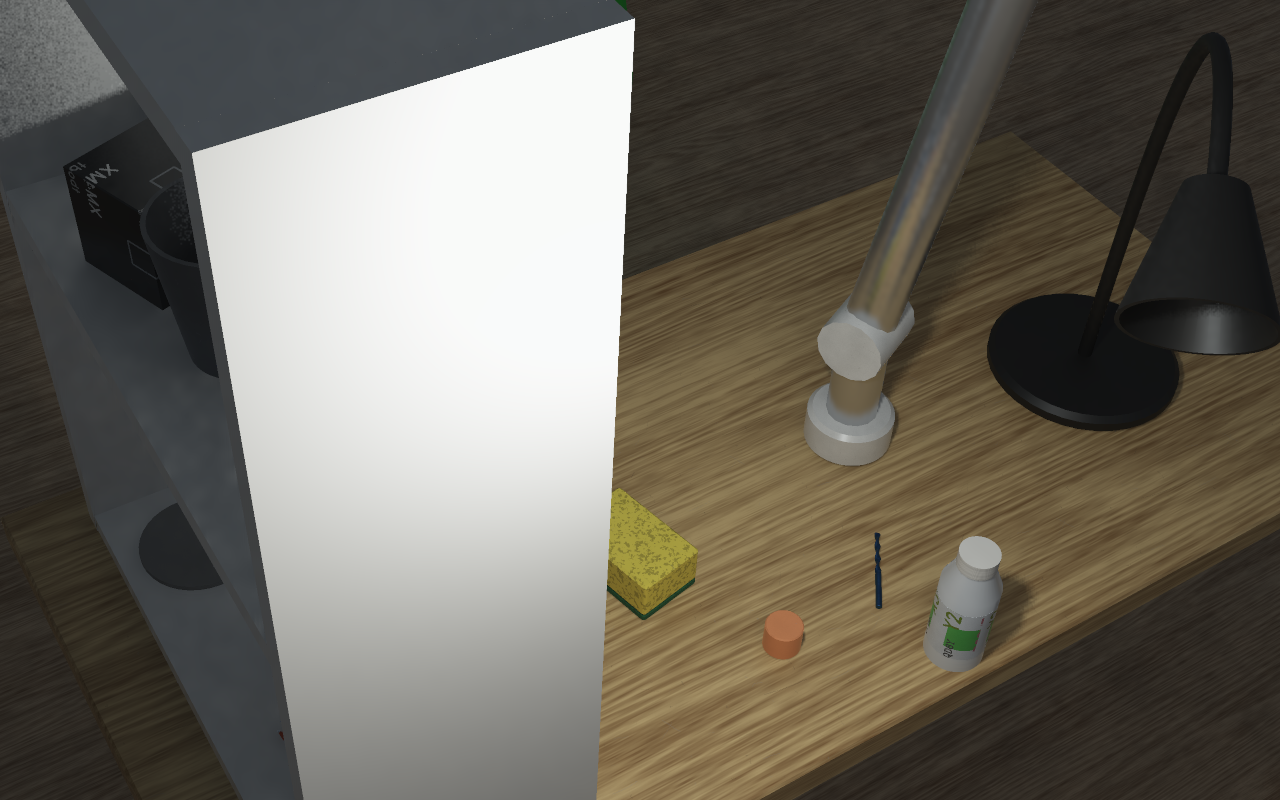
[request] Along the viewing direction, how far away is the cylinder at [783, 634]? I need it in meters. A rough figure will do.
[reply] 1.2
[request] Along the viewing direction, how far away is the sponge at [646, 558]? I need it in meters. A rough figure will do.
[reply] 1.3
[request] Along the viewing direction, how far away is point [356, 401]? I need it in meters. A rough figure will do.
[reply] 0.7
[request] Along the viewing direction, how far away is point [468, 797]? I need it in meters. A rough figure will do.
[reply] 1.0
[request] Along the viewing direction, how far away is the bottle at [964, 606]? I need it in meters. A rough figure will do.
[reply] 1.2
